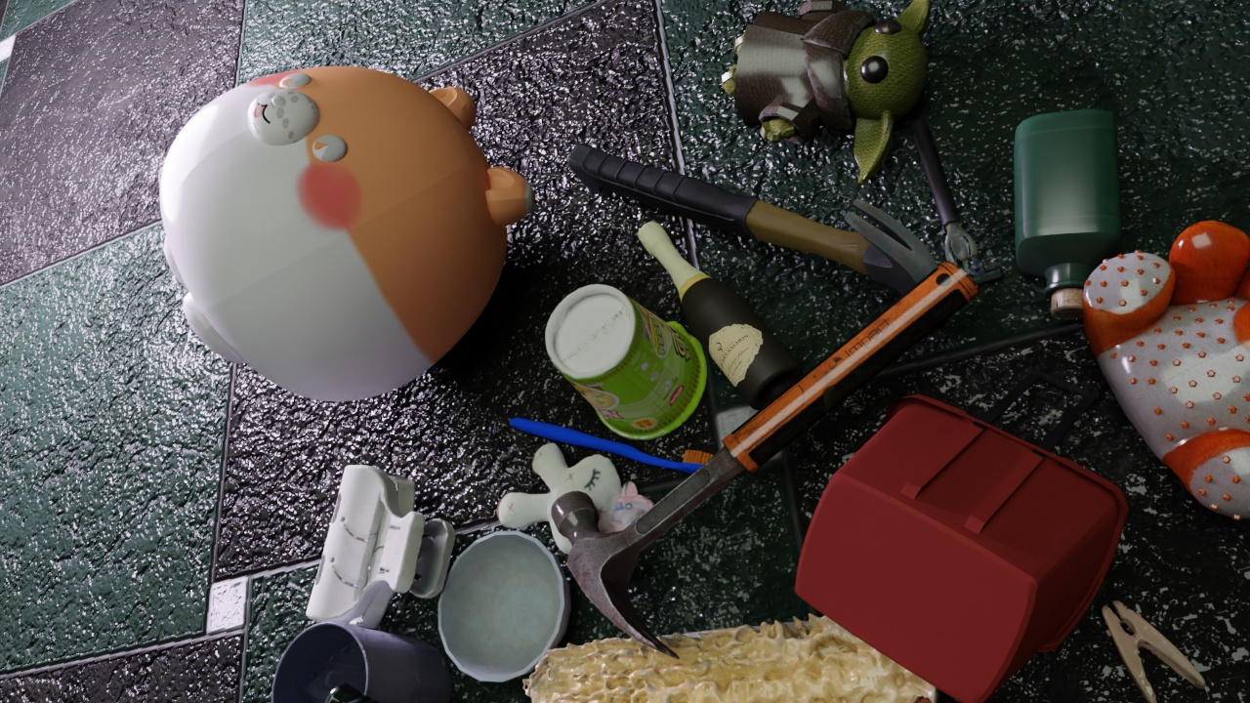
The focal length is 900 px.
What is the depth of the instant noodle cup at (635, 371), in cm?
66.0
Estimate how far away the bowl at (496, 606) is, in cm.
66.2
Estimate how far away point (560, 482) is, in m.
0.653
